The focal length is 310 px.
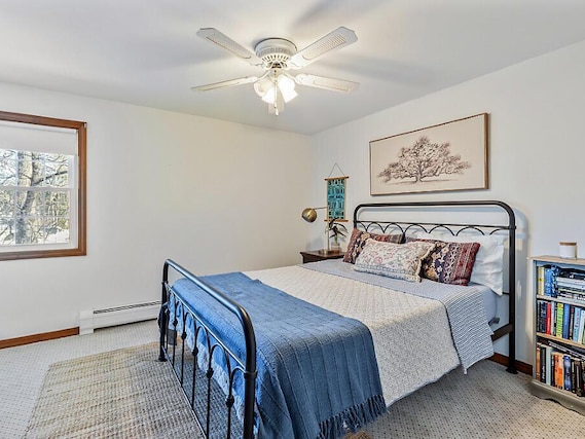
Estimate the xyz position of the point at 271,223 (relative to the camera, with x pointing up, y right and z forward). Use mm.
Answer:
(-59, -291, 4346)

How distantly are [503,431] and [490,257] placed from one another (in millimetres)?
1153

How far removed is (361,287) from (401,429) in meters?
0.89

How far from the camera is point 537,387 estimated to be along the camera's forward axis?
207 centimetres

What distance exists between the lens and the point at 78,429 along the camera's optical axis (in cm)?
175

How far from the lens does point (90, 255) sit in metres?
3.19

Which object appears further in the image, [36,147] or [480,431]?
[36,147]

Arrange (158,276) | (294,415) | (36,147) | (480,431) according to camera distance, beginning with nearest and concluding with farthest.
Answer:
(294,415)
(480,431)
(36,147)
(158,276)

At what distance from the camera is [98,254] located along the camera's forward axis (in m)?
3.23

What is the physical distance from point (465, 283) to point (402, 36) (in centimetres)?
180

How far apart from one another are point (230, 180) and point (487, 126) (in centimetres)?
285

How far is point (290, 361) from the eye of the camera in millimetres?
1255

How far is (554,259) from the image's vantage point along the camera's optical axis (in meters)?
2.02

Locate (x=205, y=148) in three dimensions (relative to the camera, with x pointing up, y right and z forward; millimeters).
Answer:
(880, -1084, 3806)

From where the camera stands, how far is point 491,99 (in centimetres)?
257

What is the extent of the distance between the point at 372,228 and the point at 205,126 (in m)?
2.41

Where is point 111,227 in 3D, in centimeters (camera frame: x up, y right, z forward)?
(-9, -193, 329)

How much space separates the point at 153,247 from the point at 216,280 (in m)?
1.40

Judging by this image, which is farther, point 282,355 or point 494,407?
point 494,407

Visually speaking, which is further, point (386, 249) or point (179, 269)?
point (386, 249)

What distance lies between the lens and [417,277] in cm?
241

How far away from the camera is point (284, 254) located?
4454mm

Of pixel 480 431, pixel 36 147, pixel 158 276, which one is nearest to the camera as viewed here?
pixel 480 431
